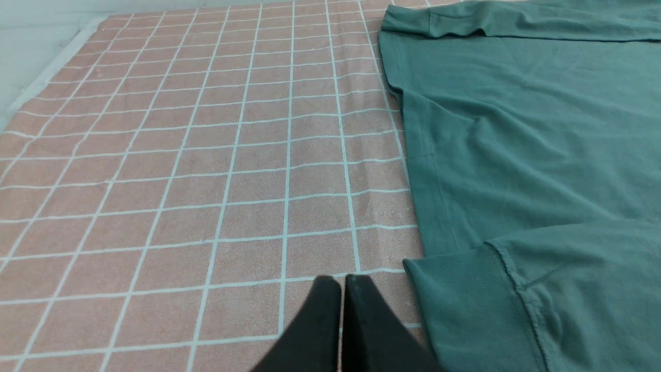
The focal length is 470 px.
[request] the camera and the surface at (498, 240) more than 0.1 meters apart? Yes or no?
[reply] Yes.
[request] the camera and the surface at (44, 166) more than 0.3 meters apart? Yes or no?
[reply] Yes.
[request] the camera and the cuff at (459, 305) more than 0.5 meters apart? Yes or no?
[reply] No.
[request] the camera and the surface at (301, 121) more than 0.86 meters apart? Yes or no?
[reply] No.
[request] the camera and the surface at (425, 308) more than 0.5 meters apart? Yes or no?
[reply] No.
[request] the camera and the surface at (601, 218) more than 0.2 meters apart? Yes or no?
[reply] Yes.
